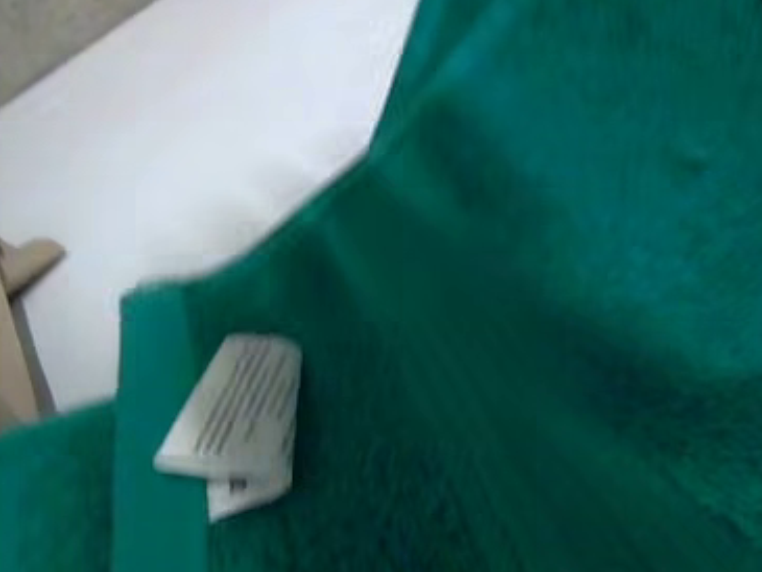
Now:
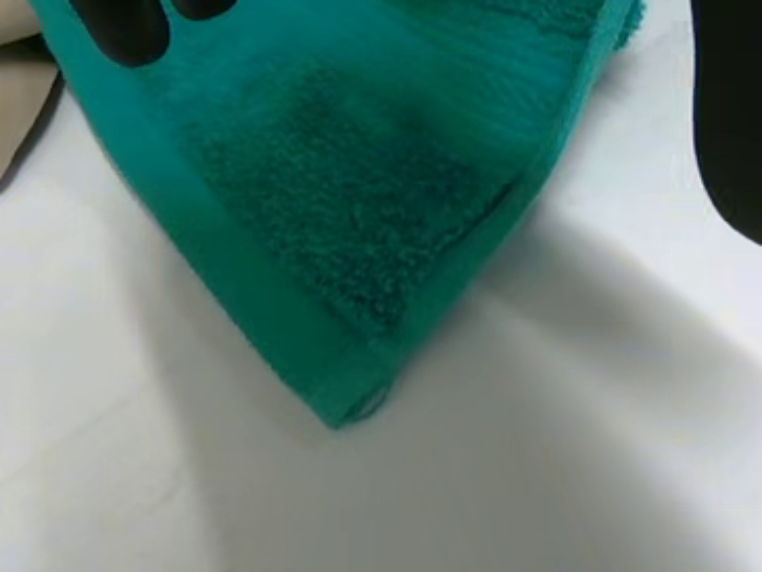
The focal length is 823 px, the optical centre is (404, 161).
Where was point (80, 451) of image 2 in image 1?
out of view
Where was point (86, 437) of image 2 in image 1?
out of view
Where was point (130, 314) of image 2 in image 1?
out of view
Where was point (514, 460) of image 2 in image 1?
out of view
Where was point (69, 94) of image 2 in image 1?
hidden
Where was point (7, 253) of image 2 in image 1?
out of view
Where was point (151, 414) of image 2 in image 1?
out of view
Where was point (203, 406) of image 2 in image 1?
out of view
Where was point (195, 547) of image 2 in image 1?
out of view
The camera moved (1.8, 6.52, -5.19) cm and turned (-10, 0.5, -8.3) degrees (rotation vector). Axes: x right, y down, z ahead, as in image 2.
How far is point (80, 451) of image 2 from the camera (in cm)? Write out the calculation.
Same point in image 1: out of view, so can't triangulate
Depth ≈ 18.2 cm
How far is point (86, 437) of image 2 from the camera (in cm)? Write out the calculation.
Same point in image 1: out of view, so can't triangulate
Depth ≈ 18.4 cm
